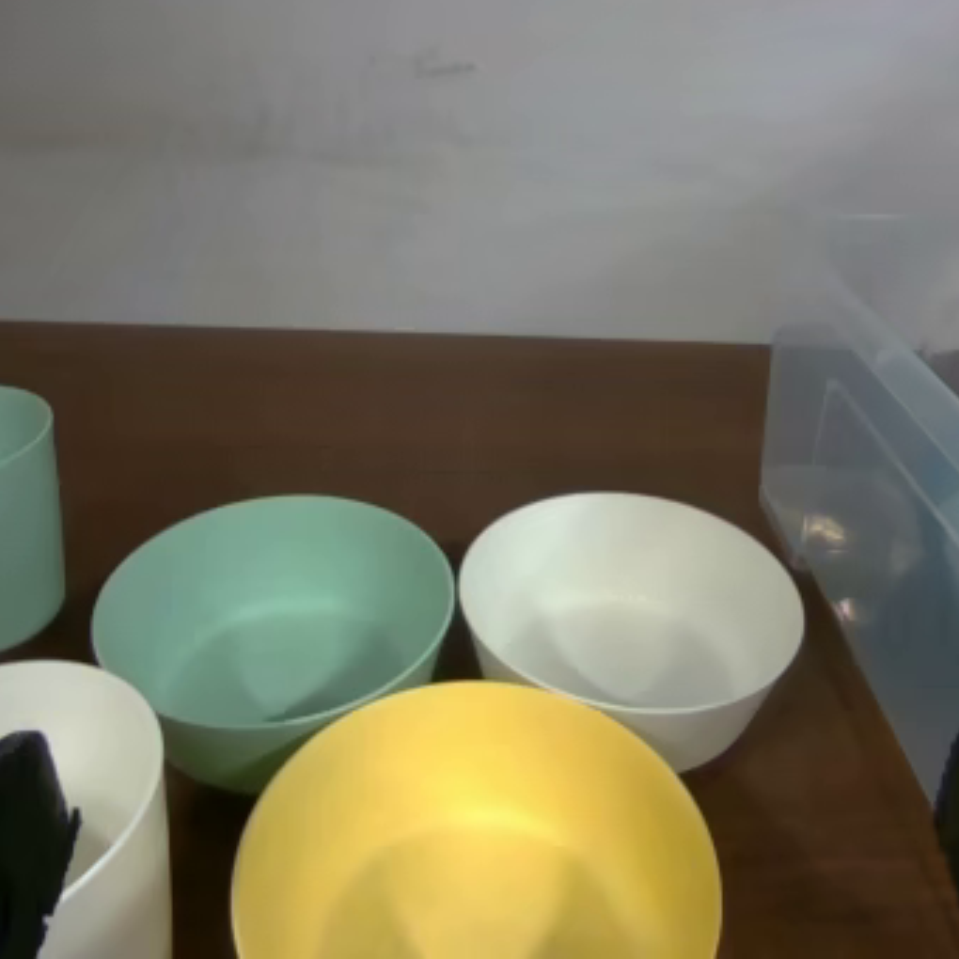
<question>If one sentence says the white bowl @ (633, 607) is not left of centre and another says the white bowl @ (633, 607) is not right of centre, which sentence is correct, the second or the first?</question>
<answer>the first</answer>
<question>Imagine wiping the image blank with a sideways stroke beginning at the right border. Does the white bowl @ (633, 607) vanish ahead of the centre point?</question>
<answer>yes</answer>
